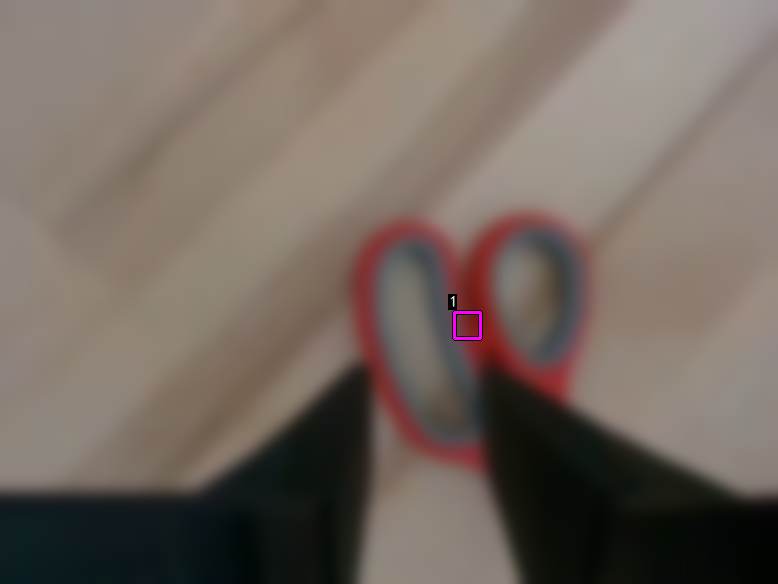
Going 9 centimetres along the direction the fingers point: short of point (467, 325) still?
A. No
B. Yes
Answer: A
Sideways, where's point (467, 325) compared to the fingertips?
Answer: 1.8 centimetres right
